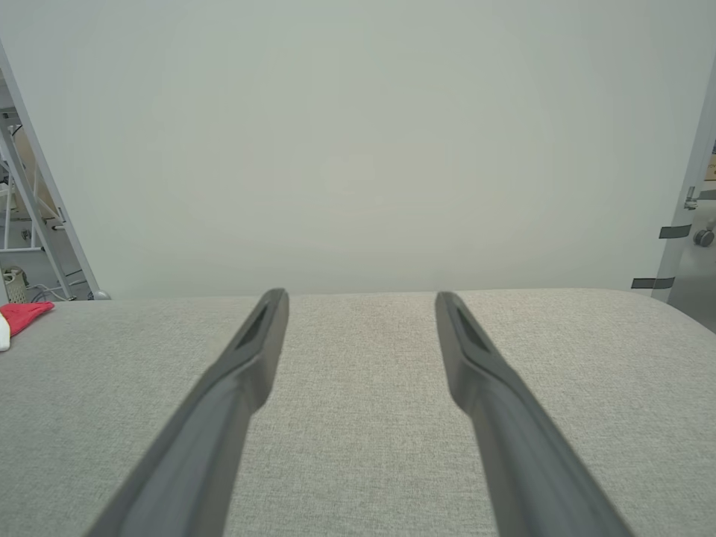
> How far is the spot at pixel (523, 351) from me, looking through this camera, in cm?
36.8 cm
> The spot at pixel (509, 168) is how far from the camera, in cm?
58.9 cm
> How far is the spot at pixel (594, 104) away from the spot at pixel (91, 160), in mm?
905 mm
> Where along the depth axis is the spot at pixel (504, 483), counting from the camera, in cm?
6.3 cm
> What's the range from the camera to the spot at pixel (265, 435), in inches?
11.2 in
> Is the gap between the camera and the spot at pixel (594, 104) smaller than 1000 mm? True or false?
true
